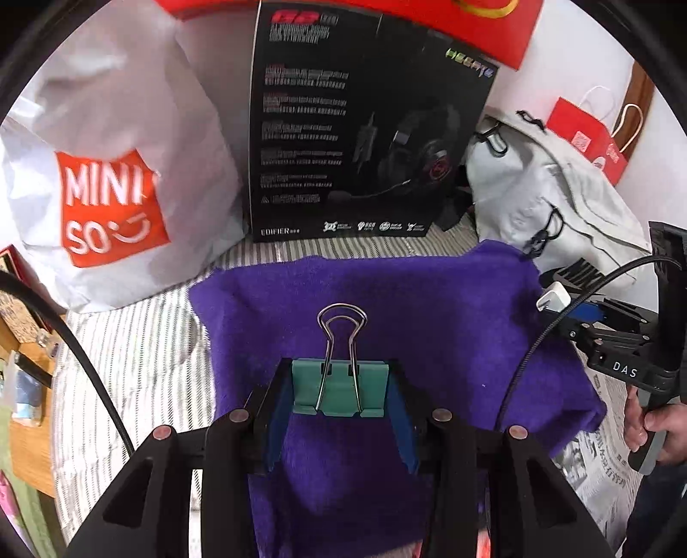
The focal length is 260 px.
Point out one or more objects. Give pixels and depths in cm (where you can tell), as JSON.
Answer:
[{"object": "white Miniso shopping bag", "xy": [112, 171]}, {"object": "red paper bag", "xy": [588, 142]}, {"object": "black Hecate headset box", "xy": [365, 128], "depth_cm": 18.5}, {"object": "purple towel", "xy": [429, 317], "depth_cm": 23.3}, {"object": "teal binder clip", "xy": [338, 393], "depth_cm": 11.0}, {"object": "striped bedsheet", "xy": [137, 365], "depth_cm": 16.5}]

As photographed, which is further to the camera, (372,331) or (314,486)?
(372,331)

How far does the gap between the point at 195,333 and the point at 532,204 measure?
1.179 feet

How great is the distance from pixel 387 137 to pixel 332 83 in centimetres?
7.0

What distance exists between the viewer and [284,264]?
202mm

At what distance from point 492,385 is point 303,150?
26.2 cm

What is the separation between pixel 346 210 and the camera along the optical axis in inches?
10.11

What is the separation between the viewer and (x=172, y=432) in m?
0.063

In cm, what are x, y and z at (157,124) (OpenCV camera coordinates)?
(-8.8, -8.4, 8.3)

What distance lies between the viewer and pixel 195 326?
0.650ft

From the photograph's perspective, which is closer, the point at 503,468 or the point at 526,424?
the point at 503,468

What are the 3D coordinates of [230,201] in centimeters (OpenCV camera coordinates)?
(-9.7, -8.6, 20.9)

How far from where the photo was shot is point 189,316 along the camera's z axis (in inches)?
7.95

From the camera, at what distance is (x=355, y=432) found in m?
0.164

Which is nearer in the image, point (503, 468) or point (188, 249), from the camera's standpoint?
point (503, 468)

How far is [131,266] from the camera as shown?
0.479 feet

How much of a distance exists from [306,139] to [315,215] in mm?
83

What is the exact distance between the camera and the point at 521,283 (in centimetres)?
26.1
